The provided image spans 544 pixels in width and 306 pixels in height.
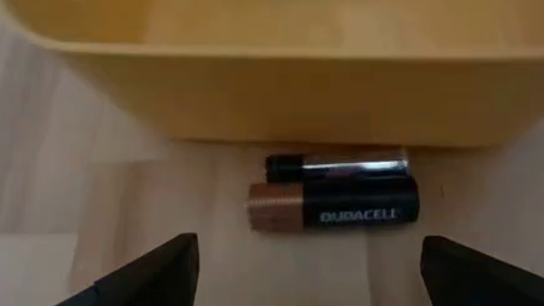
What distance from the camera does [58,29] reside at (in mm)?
111

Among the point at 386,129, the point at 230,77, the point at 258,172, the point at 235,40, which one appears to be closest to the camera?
the point at 230,77

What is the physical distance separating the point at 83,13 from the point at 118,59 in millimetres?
54

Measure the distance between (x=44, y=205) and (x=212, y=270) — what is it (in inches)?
2.55

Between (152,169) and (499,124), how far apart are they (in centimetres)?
10.7

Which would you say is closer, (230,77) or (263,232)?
(230,77)

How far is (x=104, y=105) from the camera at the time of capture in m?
0.154

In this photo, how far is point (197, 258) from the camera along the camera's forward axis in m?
0.104

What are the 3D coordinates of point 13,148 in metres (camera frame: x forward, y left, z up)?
(0.150, 0.096, 0.001)

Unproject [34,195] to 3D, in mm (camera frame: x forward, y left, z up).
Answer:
(140, 83, -15)

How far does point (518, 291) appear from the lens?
69 mm

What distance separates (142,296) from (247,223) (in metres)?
0.060

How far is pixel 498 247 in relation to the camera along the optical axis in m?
0.116

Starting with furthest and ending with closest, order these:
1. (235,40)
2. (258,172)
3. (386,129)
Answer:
(235,40)
(258,172)
(386,129)

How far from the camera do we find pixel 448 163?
0.425 feet

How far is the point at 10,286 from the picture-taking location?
126 millimetres

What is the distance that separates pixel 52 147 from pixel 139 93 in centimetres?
6.8

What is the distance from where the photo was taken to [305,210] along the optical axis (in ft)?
0.384

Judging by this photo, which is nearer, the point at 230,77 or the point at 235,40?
the point at 230,77

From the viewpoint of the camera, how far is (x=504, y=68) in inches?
3.15

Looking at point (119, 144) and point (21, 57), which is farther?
point (21, 57)

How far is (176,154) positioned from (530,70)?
0.105 metres

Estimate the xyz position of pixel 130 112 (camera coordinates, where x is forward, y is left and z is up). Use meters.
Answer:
(0.115, 0.040, 0.011)
